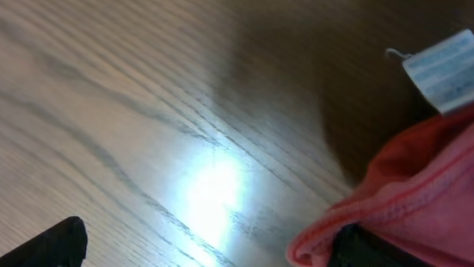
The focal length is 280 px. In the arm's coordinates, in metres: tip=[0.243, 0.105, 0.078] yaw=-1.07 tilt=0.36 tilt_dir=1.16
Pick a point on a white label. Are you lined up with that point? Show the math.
White label: pixel (441, 69)
Going straight down, the gripper lands at: (235, 160)
Error right in the picture ≈ 0.105 m
Error up in the picture ≈ 0.057 m
Picture right, in the arm's axes = (cos(yaw), sin(yaw)) = (cos(-1.07), sin(-1.07)) = (0.480, -0.877)
Picture up, in the arm's axes = (-sin(yaw), cos(yaw)) = (0.877, 0.480)
Move = error right × picture right + error up × picture up = 0.105 × (0.480, -0.877) + 0.057 × (0.877, 0.480) = (0.100, -0.065) m
Target = tip + move = (0.243, 0.105) + (0.100, -0.065) = (0.343, 0.040) m
Length of the move = √(0.100² + (-0.065)²) = 0.119 m
Lined up (within 0.02 m)? 0.119 ≥ 0.02, so no
